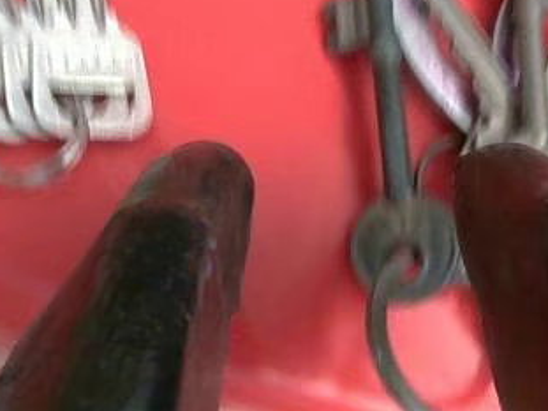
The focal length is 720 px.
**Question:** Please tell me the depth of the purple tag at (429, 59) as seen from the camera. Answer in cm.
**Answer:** 13.4

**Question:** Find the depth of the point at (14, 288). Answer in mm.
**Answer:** 119

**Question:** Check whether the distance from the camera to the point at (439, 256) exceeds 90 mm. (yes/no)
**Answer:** yes

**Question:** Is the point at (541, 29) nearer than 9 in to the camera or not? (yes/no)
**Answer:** yes

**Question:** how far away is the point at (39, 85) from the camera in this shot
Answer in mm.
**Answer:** 119

